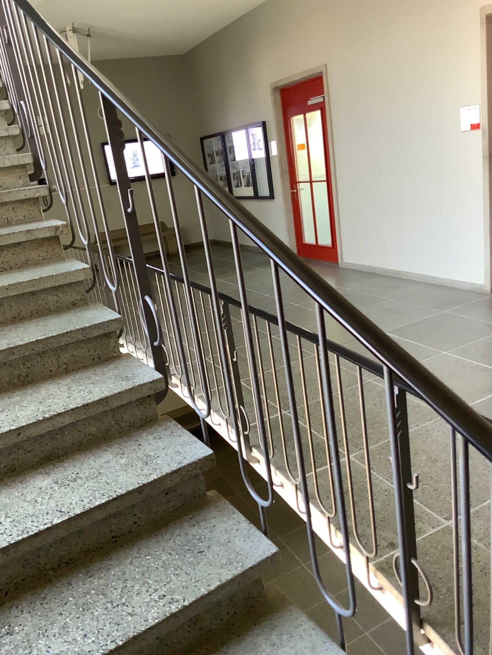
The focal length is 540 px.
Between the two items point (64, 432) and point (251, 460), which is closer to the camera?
point (64, 432)

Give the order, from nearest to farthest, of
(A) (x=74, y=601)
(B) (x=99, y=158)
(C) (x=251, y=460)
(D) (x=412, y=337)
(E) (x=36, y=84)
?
(A) (x=74, y=601), (B) (x=99, y=158), (E) (x=36, y=84), (C) (x=251, y=460), (D) (x=412, y=337)

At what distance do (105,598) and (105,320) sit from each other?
0.98 m

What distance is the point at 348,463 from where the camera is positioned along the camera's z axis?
2.04 meters

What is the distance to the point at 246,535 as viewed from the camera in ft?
4.79

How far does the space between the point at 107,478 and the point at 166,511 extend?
0.66 feet

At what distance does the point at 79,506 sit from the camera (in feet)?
4.70

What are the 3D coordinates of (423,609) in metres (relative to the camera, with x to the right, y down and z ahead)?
(0.60, 0.98, 1.84)

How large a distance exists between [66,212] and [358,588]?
6.81ft

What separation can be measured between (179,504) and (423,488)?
735 millimetres

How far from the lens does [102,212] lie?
1.97 m

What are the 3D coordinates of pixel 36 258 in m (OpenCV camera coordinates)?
(-0.91, -0.27, 2.38)

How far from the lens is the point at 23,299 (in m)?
2.12

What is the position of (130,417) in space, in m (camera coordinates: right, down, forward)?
(-0.38, 0.32, 1.79)

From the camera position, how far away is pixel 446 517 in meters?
1.57

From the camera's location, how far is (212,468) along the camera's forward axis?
1.62 m

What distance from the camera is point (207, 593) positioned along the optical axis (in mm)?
1310

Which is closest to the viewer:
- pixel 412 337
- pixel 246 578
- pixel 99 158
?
pixel 246 578

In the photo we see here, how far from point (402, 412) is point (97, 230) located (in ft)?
4.21

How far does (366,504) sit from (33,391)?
125cm

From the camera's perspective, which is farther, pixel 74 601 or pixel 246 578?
pixel 246 578

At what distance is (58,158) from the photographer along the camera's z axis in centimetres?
235

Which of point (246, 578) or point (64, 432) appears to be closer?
point (246, 578)
